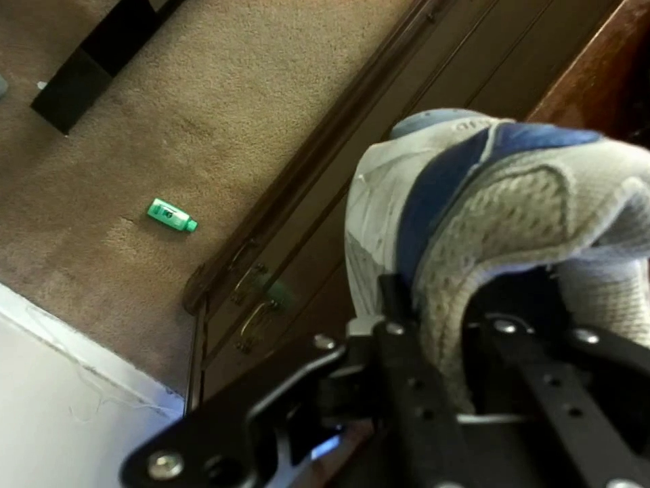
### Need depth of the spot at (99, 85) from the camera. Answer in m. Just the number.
0.882

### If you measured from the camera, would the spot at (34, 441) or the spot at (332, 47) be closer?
spot at (34, 441)

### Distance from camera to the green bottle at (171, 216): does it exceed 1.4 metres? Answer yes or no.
No.

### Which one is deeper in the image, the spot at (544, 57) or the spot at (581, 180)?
spot at (544, 57)

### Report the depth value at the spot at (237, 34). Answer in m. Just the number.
1.008

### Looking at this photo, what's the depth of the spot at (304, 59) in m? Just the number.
1.043

